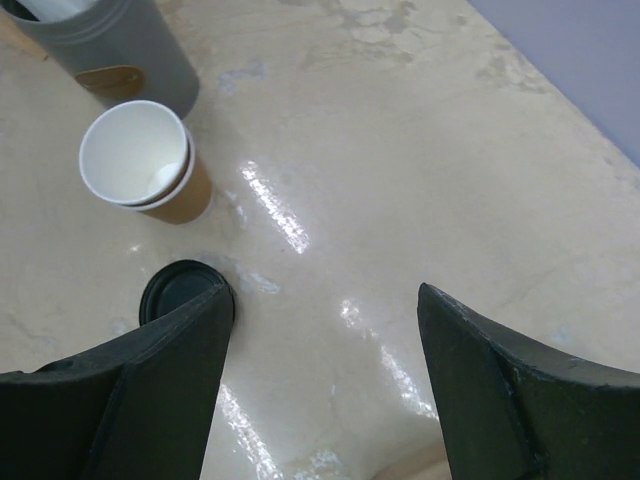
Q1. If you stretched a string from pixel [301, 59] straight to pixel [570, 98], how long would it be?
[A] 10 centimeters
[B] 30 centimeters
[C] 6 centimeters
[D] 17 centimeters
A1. [B]

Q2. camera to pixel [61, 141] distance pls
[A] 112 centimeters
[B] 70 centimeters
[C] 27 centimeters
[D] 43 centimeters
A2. [D]

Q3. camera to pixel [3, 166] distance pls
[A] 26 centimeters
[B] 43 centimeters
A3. [B]

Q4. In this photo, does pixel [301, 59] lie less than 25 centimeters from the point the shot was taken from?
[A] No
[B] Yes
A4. [A]

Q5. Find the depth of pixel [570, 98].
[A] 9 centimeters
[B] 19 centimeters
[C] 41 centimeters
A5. [C]

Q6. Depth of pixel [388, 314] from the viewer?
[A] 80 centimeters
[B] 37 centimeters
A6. [B]

